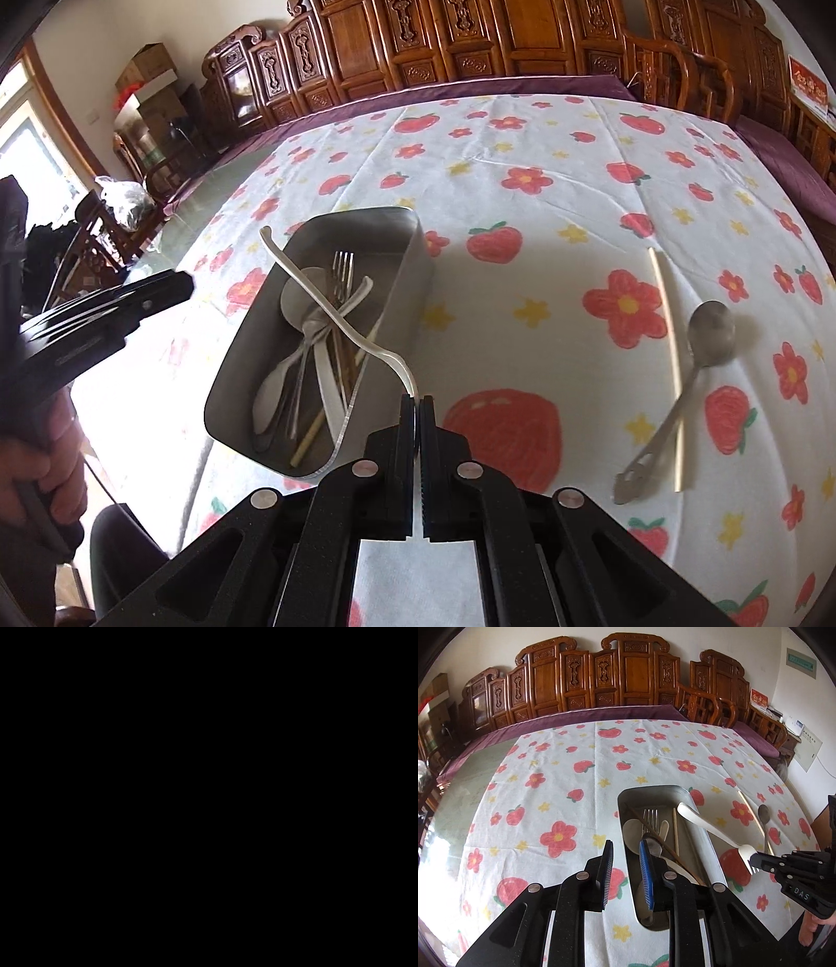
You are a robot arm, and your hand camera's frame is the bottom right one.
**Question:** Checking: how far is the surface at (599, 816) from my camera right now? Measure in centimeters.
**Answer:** 28.9

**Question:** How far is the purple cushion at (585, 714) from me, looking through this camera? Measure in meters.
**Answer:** 0.921

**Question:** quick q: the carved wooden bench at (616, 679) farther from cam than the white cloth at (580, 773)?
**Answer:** Yes.

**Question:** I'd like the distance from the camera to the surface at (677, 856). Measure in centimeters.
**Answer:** 22.9

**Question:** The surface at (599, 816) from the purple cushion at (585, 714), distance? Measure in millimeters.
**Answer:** 911

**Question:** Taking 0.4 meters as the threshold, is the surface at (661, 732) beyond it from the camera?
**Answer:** Yes.

